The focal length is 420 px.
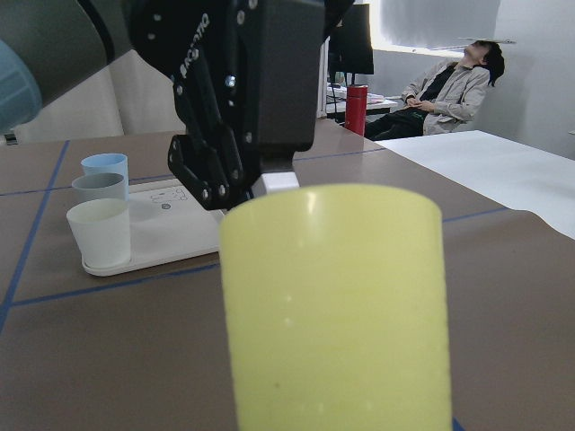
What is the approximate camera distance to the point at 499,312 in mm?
489

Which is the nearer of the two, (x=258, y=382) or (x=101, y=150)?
(x=258, y=382)

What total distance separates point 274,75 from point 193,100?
0.071m

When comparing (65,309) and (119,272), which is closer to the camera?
(65,309)

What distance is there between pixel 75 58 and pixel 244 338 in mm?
220

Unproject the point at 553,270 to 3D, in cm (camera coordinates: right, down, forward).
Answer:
(36.3, 7.7, 56.6)

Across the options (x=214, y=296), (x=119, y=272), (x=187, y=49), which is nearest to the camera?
(x=187, y=49)

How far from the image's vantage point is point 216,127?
21.6 cm

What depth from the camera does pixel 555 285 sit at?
53.6cm

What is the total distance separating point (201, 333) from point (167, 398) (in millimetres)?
88

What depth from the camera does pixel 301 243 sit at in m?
0.110

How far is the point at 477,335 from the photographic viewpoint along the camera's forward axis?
0.454 m

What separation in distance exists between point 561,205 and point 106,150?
1.157 meters

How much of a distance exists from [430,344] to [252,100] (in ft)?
0.414

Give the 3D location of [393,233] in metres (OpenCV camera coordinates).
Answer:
(0.030, 0.005, 0.118)

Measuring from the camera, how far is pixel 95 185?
0.659 meters

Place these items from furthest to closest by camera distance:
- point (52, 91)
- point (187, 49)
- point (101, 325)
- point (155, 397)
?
point (101, 325) > point (155, 397) > point (52, 91) > point (187, 49)

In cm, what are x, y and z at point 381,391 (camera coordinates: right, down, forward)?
(2.6, 5.0, 11.7)

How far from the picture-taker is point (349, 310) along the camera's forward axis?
0.110 meters

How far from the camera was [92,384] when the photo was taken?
1.297ft

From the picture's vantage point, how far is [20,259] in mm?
601

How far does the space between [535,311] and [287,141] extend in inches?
17.45

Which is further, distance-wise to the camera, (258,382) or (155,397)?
(155,397)
